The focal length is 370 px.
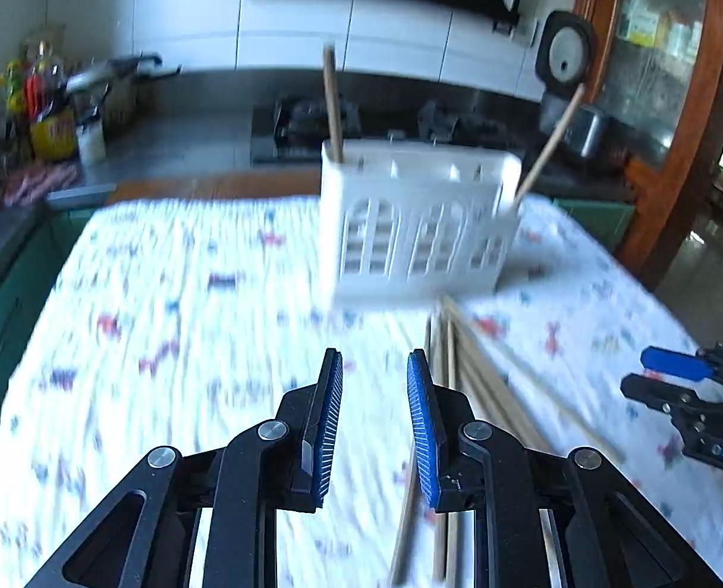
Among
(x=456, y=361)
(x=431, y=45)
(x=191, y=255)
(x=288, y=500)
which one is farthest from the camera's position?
(x=431, y=45)

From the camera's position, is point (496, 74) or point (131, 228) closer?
point (131, 228)

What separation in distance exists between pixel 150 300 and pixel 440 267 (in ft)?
0.94

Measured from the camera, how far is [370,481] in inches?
8.92

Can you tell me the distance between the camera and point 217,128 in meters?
0.78

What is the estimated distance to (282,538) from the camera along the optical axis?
188 mm

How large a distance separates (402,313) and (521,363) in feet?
0.41

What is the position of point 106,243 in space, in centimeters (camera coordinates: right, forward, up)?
(-32.8, 38.4, 5.8)

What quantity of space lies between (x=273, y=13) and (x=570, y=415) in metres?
1.12

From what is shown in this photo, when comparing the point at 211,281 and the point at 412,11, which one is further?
the point at 412,11

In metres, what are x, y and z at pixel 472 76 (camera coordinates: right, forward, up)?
(0.380, 1.057, 0.742)

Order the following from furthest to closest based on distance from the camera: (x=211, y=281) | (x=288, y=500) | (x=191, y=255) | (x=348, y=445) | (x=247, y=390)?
(x=191, y=255) → (x=211, y=281) → (x=247, y=390) → (x=348, y=445) → (x=288, y=500)

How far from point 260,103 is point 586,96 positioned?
3.751ft

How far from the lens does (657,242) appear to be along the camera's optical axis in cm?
88.0

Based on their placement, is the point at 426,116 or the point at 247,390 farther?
the point at 426,116

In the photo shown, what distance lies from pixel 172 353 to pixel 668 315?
2.013 feet

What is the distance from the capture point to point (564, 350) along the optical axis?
13.07 inches

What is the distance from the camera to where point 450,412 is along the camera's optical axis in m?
0.09

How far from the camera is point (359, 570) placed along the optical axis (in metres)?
0.18

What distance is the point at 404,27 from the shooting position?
0.90 m

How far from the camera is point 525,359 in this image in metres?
0.32

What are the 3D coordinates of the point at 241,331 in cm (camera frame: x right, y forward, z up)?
(-10.7, 31.5, -3.5)

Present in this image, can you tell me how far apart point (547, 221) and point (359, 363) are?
44.4 cm
